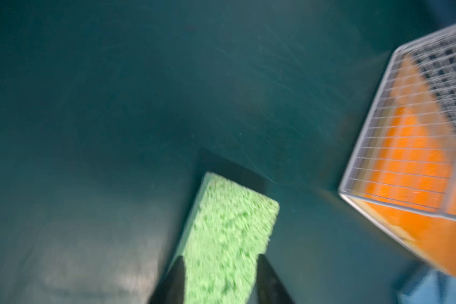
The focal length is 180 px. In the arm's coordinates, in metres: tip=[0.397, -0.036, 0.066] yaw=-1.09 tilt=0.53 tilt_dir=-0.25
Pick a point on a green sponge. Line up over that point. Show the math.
Green sponge: pixel (232, 219)
Spot straight below the gripper: (198, 229)
Offset right in the picture ≈ 0.027 m
Offset up in the picture ≈ 0.002 m
Picture right, in the arm's axes = (cos(yaw), sin(yaw)) = (cos(-1.09), sin(-1.09)) = (0.462, -0.887)
Picture up, in the arm's axes = (-sin(yaw), cos(yaw)) = (0.887, 0.462)
Move = offset right × picture right + offset up × picture up = 0.027 × (0.462, -0.887) + 0.002 × (0.887, 0.462) = (0.014, -0.023) m
Goal = tip + move = (0.397, -0.036) + (0.014, -0.023) = (0.411, -0.059) m
Distance to move = √(0.014² + (-0.023)²) = 0.027 m
Lined up before moving (within 0.02 m)? 0.027 ≥ 0.02, so no
